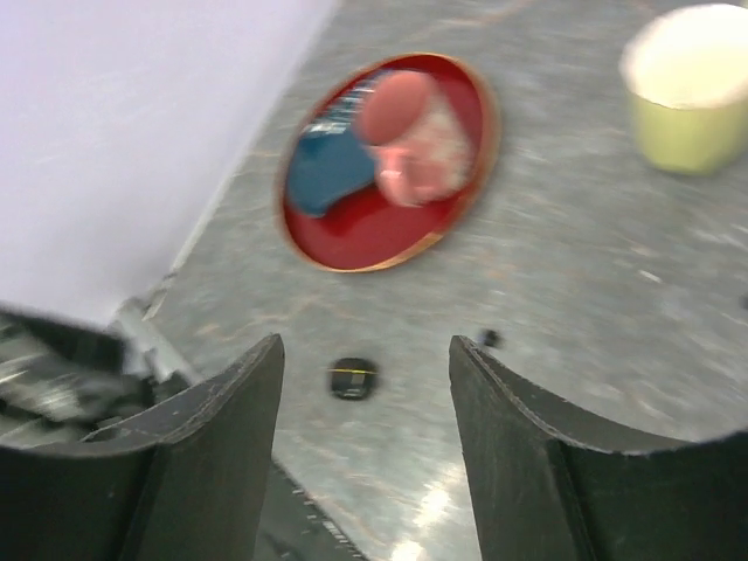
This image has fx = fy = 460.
**What's the camera depth reading for the pink mug at 409,125? A rough figure will do.**
About 41 cm from the camera.

**For alignment with the pink mug at 409,125, what lateral step should the arm take? A rough figure will do.**
Roughly 4 cm right for the pink mug at 409,125.

**What's the approach distance from the fingertips to the red plate at 365,234? A rough figure will do.**
Still 32 cm.

